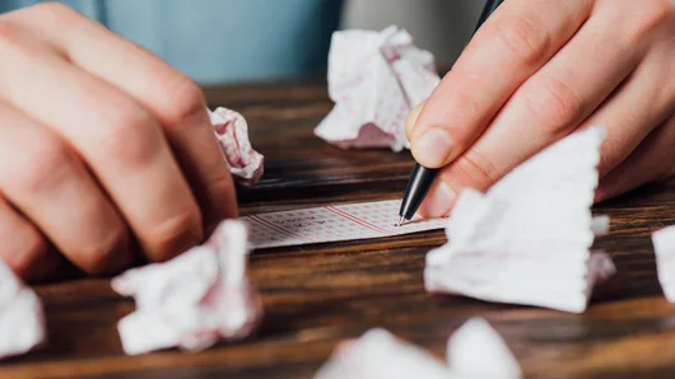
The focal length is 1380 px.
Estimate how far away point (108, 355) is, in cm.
45.7
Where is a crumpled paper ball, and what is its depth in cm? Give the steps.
Pixel: (191, 296)
Endpoints: (120, 335), (246, 266)
Size in pixels = sqrt((246 - 120)^2 + (335 - 266)^2) = 144 px
True size: about 4.9 cm
Distance from the camera = focal length * true size / size in pixels = 1380 * 4.9 / 144 = 47.0 cm
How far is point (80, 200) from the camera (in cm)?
50.1
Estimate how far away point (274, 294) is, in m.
0.51
